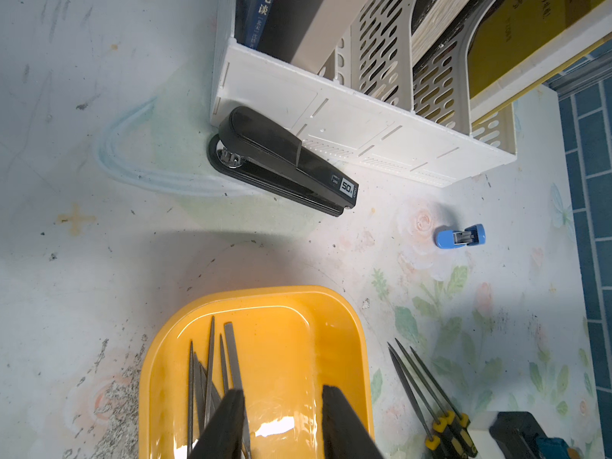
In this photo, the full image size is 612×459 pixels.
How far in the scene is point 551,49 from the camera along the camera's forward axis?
0.244 meters

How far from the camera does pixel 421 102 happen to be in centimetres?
33.9

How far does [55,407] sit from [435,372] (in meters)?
0.391

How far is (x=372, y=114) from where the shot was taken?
0.781 feet

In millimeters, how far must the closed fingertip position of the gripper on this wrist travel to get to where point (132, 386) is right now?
168

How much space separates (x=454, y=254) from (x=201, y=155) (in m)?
0.359

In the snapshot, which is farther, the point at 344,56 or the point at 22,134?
the point at 344,56

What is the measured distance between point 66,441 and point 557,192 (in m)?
0.814

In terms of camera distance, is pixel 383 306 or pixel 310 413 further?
pixel 383 306

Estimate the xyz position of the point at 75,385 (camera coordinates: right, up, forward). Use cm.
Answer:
(-16.9, -10.7, 16.7)

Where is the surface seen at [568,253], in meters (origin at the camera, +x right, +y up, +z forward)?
(0.513, -0.045, 0.555)

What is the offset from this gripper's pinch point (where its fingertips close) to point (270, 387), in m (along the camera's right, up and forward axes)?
(-0.025, -0.082, 0.139)

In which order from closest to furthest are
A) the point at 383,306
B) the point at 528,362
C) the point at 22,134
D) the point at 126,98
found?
the point at 22,134 < the point at 126,98 < the point at 383,306 < the point at 528,362

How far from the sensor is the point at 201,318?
21.2 centimetres

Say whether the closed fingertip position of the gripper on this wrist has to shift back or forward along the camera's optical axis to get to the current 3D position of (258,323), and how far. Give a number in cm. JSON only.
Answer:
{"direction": "forward", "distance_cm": 14.4}

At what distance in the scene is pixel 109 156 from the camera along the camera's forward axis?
0.661ft

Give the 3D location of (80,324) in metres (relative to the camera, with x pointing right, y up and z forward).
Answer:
(-0.170, -0.067, 0.174)

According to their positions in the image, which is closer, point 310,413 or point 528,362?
point 310,413

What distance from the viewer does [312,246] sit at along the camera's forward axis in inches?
10.96

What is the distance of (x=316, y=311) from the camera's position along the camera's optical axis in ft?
0.817

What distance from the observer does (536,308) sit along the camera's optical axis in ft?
1.543

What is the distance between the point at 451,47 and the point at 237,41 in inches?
10.00

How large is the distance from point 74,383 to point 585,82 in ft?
3.183

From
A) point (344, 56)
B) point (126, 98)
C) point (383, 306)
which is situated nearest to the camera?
point (126, 98)

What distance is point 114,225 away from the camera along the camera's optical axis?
19.5cm

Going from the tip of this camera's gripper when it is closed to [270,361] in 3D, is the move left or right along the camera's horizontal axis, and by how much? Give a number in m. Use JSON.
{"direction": "left", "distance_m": 0.026}

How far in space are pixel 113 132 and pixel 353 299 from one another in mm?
276
